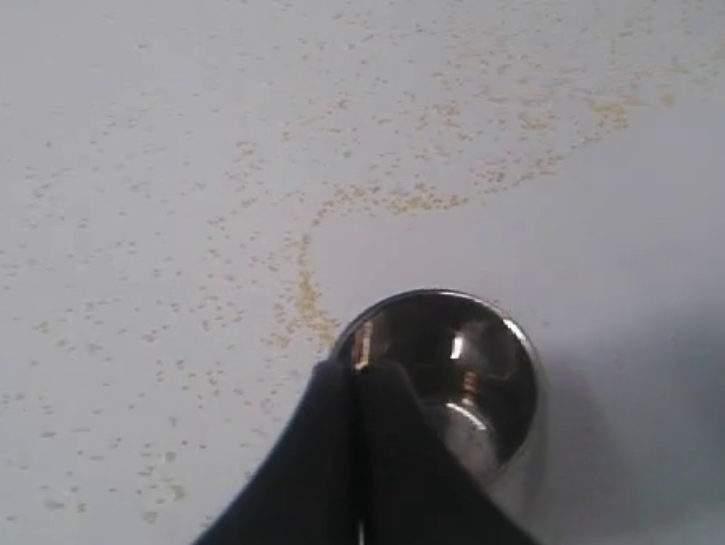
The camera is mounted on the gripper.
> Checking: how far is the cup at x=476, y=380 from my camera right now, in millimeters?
282 mm.
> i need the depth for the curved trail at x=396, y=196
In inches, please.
14.9 in.
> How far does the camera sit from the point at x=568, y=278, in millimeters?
344 mm.
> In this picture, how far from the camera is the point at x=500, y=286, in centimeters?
34.4 cm.
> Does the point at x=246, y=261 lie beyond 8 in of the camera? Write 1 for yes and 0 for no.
1
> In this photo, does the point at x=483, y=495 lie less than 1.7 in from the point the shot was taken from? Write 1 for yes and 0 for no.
0
